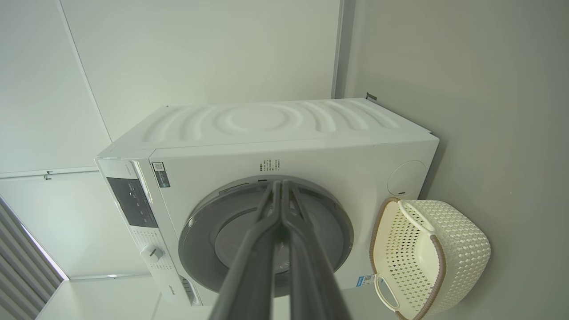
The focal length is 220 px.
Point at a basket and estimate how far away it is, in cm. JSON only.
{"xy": [462, 248], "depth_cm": 41.2}
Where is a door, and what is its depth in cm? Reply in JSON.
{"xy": [200, 240], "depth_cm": 56.4}
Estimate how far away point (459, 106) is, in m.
0.491
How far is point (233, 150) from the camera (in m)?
0.467
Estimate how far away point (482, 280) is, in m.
0.448
